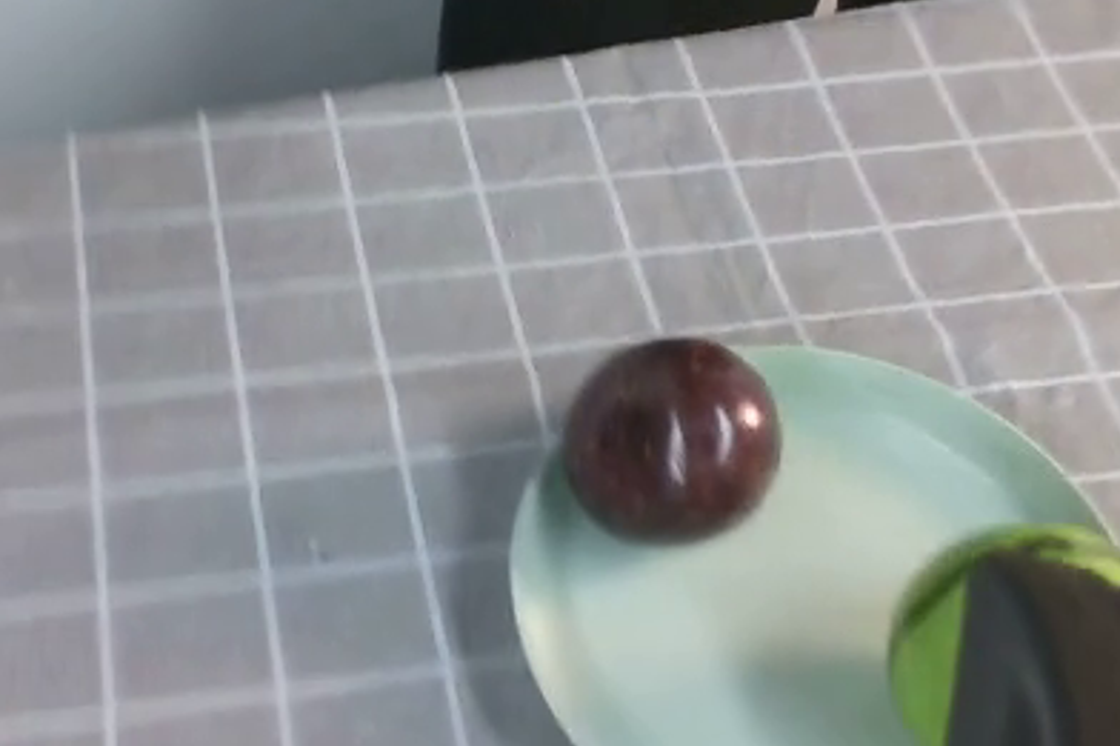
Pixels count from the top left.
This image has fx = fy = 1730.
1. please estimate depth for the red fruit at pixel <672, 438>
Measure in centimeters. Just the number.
51.1
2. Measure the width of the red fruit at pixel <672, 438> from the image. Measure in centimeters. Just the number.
6.5
